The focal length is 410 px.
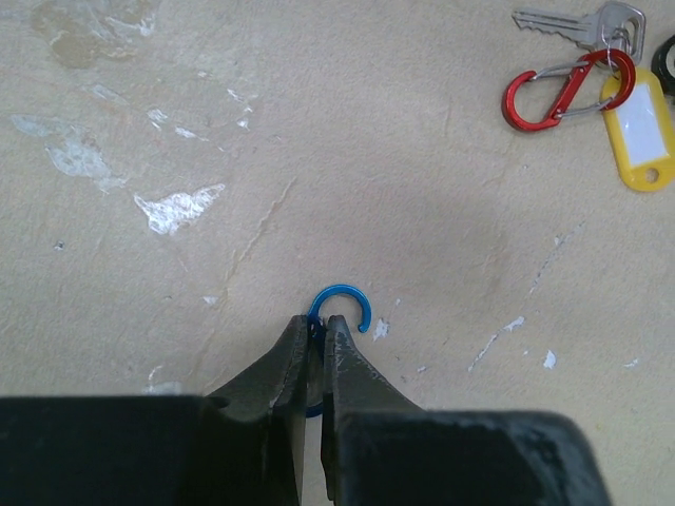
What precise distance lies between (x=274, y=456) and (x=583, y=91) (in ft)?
0.571

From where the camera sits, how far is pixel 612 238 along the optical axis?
165 mm

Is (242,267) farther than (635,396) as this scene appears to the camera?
No

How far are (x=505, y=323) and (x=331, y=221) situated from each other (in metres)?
0.080

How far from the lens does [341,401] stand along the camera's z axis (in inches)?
2.94

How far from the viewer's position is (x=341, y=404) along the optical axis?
7.3 centimetres

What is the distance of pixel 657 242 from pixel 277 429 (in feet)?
0.589

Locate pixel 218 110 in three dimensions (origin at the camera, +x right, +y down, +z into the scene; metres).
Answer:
(-0.044, -0.052, 0.145)

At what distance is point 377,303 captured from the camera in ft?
0.511

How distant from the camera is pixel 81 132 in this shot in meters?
0.140

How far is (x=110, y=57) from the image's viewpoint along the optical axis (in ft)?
0.459

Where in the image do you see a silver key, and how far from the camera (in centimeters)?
(575, 26), 15.6 centimeters

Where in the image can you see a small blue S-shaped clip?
(340,289)

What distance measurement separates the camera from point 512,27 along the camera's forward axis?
0.155 m

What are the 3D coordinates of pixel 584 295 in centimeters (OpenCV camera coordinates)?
(9.8, 1.6, 16.5)

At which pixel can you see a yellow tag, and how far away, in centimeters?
(638, 121), 15.9 centimeters

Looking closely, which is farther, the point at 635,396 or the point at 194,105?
the point at 635,396

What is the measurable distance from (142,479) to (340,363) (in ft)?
0.227

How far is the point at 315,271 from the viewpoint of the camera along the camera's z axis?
152 mm

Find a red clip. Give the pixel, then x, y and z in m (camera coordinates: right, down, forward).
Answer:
(559, 93), at (0.084, -0.063, 0.158)
